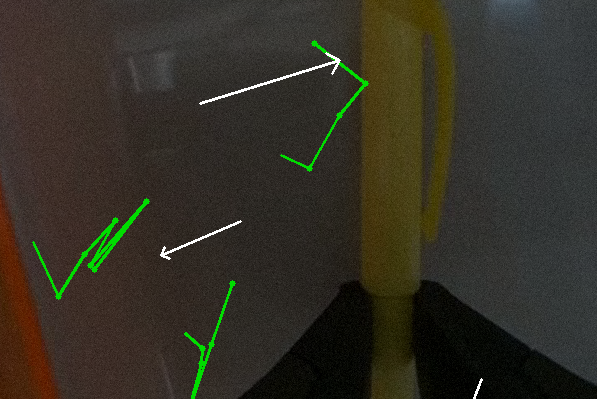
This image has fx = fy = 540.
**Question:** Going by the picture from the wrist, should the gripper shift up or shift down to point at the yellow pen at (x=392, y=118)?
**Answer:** Go up.

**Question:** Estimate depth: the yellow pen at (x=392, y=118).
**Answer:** Maybe 9.5 cm.

